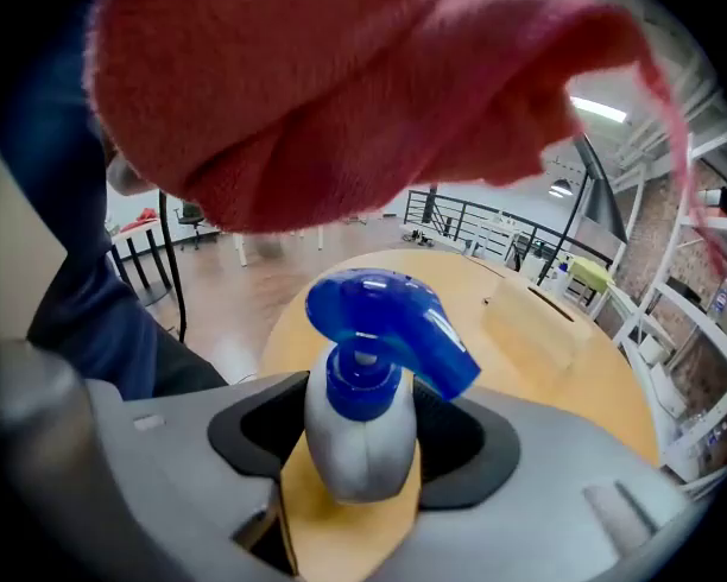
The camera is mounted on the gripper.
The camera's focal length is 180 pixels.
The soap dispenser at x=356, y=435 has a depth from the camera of 7.8 centimetres.
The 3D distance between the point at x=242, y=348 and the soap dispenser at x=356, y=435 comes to 139.5 centimetres.
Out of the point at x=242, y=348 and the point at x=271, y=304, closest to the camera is the point at x=242, y=348.
